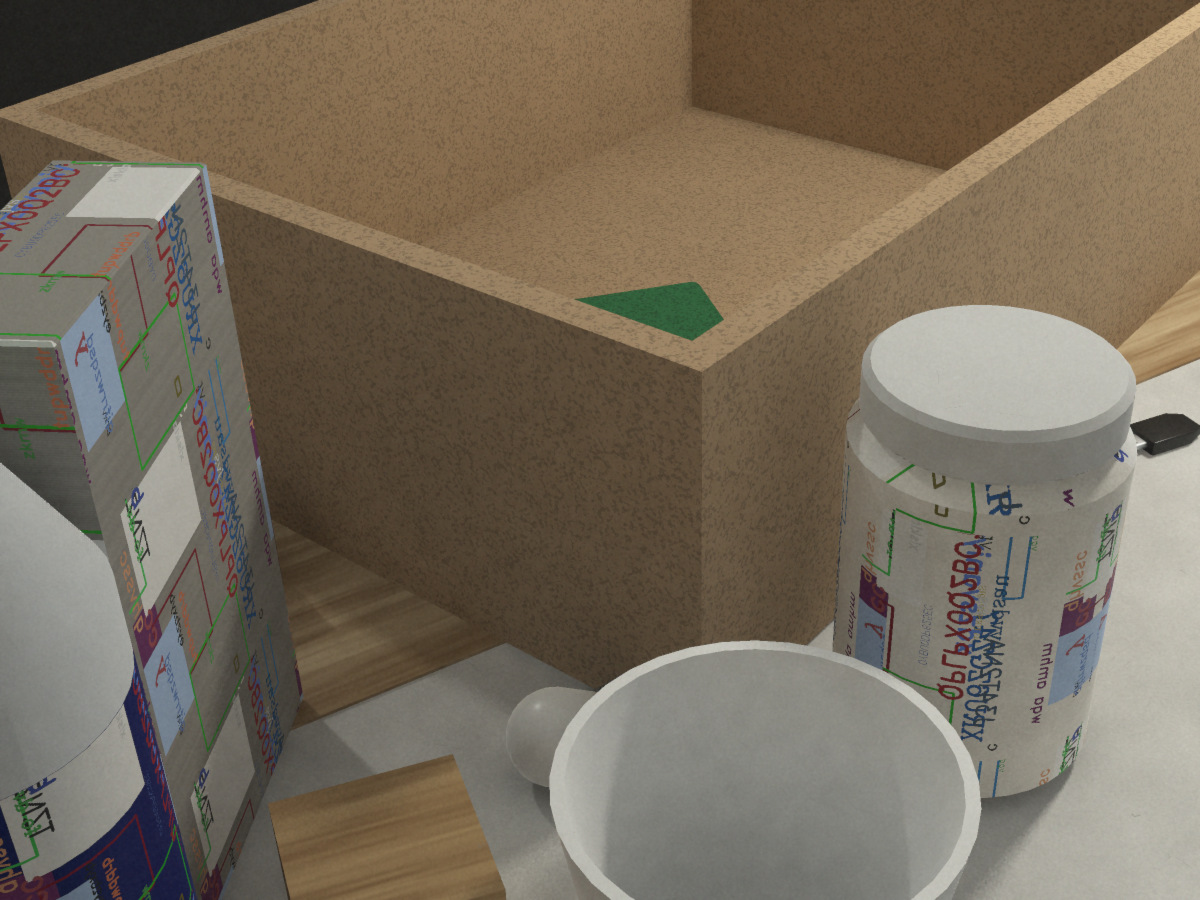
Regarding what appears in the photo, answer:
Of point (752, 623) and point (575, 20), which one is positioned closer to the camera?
point (752, 623)

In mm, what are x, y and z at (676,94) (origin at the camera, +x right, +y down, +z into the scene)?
(40, -188, 823)

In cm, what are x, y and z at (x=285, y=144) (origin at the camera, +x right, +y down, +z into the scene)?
(-12.6, -12.3, 62.4)

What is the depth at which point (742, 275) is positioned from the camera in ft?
2.191

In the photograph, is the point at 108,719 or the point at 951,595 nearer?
the point at 108,719

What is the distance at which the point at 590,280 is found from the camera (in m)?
0.669

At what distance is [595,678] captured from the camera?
17.79 inches

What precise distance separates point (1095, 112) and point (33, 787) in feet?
1.288

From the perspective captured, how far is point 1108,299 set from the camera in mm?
583

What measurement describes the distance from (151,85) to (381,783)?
31.2 centimetres

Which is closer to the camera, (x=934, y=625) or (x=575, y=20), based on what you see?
(x=934, y=625)

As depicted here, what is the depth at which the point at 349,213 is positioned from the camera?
66.4 centimetres

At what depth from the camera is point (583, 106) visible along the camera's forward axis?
76.5 centimetres

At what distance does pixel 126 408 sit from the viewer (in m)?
0.324

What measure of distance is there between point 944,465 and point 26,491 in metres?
0.199

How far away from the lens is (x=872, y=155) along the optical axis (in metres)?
0.773
